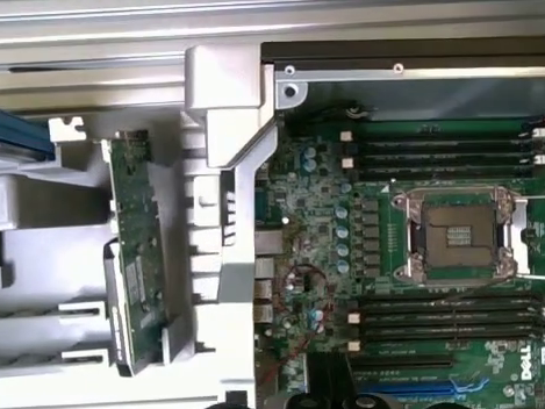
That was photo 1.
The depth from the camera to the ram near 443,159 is 35.3 centimeters.
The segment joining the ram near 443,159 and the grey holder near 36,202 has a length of 28.3 centimeters.
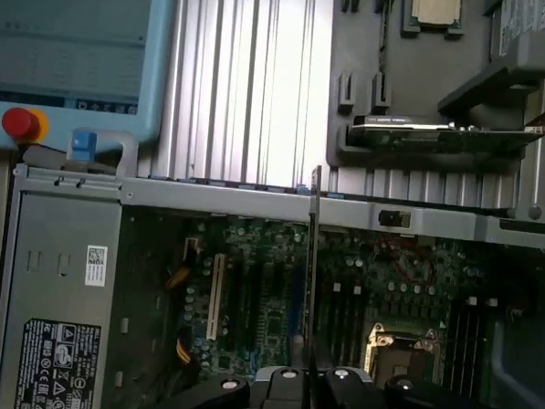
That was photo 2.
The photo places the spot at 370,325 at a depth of 36.8 centimeters.
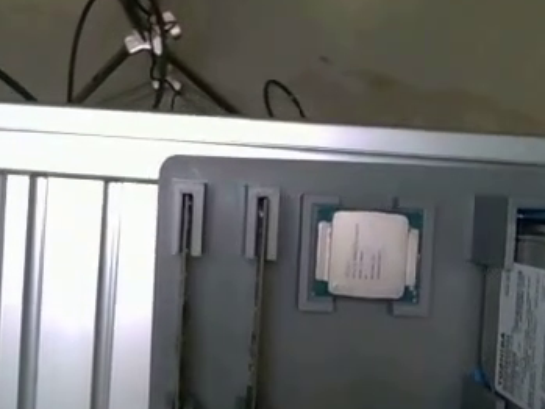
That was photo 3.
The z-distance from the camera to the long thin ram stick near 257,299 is 30.5 centimeters.
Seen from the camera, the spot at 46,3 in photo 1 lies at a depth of 38.9 centimeters.
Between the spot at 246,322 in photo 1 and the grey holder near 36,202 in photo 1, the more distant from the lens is the grey holder near 36,202 in photo 1.
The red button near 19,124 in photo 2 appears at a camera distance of 34.7 centimeters.
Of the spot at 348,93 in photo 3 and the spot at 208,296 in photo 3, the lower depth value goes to the spot at 208,296 in photo 3.
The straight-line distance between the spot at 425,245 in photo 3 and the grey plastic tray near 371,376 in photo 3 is 7.4 centimeters.
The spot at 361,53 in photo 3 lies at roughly 120.1 centimeters from the camera.
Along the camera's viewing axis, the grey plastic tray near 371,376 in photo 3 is 32.4 centimeters out.
